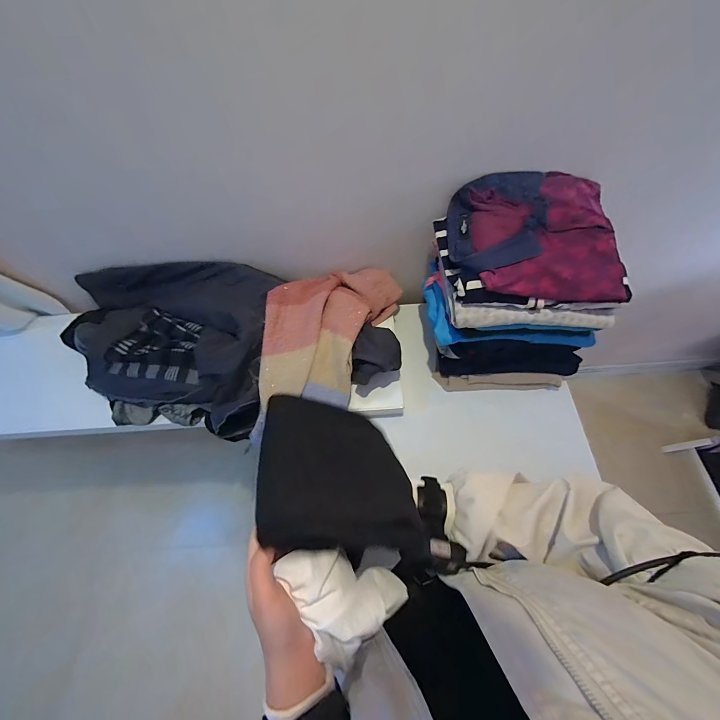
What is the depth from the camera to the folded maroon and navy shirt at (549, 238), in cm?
54.7
